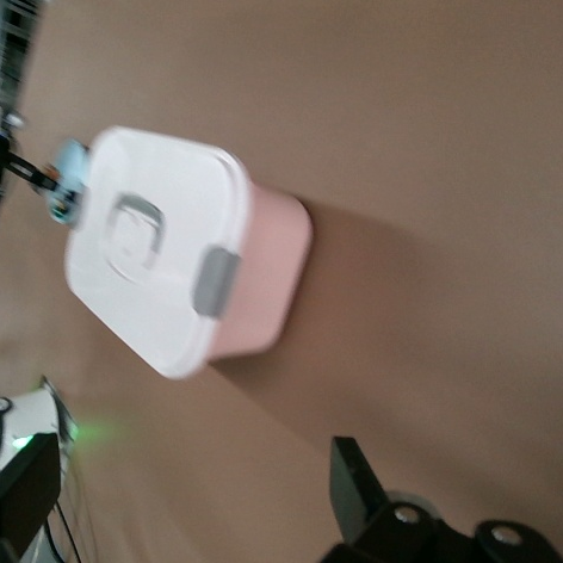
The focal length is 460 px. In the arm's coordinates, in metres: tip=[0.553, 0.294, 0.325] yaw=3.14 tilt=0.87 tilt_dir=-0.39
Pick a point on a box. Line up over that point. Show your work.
Box: at (172, 246)
Spot straight below the gripper: (506, 393)
Gap right in the image ≈ -0.244 m
Gap up in the image ≈ 0.148 m
Image right, in the arm's axes = (cos(yaw), sin(yaw)) = (cos(3.14), sin(3.14)) = (-1.000, 0.002)
Image up, in the arm's axes = (-sin(yaw), cos(yaw)) = (-0.002, -1.000)
Move = gap right × image right + gap up × image up = -0.244 × (-1.000, 0.002) + 0.148 × (-0.002, -1.000) = (0.244, -0.148) m
Goal = tip + move = (0.553, 0.294) + (0.244, -0.148) = (0.797, 0.146) m
Length of the move = √(0.244² + (-0.148)²) = 0.285 m
Lined up before moving (within 0.02 m)? 0.285 ≥ 0.02, so no
